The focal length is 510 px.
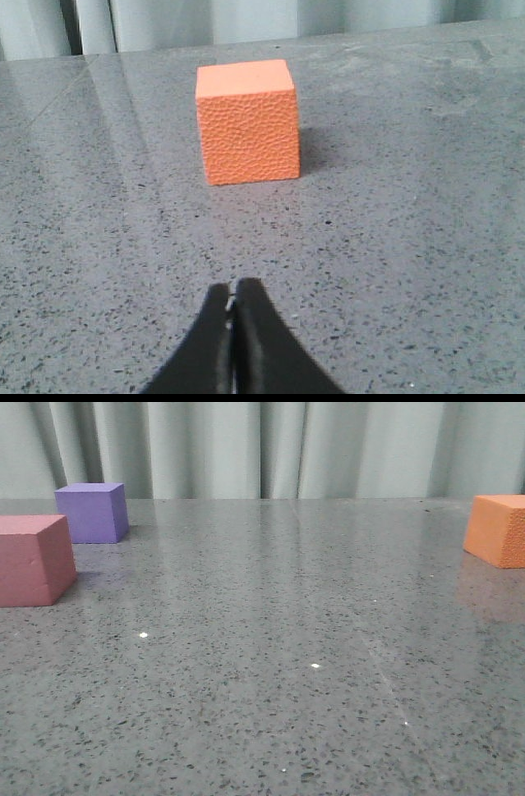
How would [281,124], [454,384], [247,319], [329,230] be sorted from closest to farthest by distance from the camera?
1. [247,319]
2. [454,384]
3. [329,230]
4. [281,124]

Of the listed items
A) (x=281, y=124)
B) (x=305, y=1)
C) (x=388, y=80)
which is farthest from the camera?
(x=305, y=1)

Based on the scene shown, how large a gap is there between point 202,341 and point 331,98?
1.231ft

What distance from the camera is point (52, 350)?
209 mm

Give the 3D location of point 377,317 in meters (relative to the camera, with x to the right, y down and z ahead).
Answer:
(0.047, 0.049, 0.215)

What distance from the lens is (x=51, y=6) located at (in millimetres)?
609

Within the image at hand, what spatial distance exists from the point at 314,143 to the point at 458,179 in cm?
10.0

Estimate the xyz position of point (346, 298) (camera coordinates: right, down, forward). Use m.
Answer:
(0.036, 0.044, 0.226)

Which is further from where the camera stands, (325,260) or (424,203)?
(424,203)

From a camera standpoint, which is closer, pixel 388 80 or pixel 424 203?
pixel 424 203

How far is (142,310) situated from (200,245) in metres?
0.053

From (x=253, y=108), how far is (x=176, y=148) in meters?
0.099

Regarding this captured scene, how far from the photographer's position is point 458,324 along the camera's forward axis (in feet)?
0.690

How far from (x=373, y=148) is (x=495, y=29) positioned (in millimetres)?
339

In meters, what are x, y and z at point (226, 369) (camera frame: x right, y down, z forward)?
(-0.006, 0.027, 0.080)

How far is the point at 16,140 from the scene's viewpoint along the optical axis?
1.328ft

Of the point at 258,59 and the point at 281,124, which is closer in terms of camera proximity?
the point at 281,124

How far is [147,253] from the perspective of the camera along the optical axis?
262 mm

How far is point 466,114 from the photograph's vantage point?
38.9cm

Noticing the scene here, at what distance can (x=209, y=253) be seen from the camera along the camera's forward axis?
26.0 centimetres

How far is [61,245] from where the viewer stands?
0.897 feet

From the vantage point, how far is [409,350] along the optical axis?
0.200 meters

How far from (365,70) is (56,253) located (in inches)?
13.68
